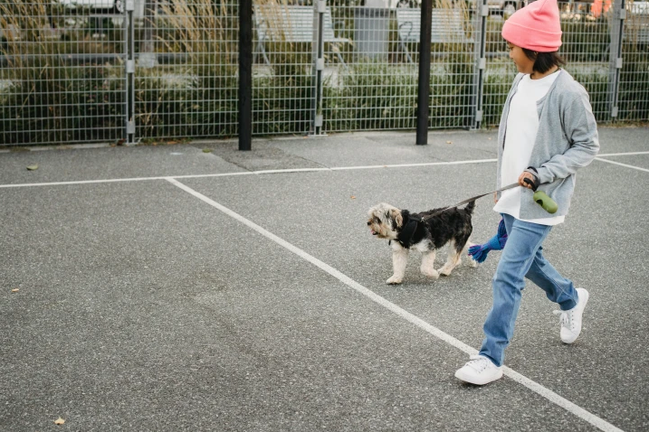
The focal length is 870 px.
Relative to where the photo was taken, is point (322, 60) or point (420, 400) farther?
point (322, 60)

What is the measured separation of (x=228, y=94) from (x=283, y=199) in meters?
3.98

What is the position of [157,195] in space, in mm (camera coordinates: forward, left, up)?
(8987, 1723, 209)

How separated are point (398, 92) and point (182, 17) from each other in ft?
11.4

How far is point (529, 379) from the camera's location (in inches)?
183

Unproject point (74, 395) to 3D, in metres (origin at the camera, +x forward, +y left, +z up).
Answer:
(4.37, 1.25, -0.90)

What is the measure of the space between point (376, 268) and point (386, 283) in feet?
1.20

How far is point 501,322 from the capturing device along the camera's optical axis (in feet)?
14.6

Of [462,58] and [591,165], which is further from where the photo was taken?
[462,58]

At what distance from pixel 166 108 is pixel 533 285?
292 inches

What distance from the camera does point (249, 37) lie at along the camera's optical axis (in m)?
11.3

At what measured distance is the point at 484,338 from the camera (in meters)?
4.85

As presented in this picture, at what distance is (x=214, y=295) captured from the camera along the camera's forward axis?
5956 millimetres

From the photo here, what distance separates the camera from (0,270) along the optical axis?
641 centimetres

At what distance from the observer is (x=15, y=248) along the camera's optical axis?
7010mm

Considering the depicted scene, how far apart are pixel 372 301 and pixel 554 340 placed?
4.13ft

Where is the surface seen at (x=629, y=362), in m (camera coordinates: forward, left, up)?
(4.86, -1.70, -0.82)

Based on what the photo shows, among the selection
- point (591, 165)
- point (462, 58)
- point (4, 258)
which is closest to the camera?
point (4, 258)

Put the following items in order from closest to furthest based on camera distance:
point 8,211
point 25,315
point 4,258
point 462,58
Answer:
point 25,315
point 4,258
point 8,211
point 462,58

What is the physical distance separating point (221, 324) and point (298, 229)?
96.8 inches

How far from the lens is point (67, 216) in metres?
8.09

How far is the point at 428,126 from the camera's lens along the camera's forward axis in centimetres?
1376

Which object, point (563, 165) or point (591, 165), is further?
point (591, 165)
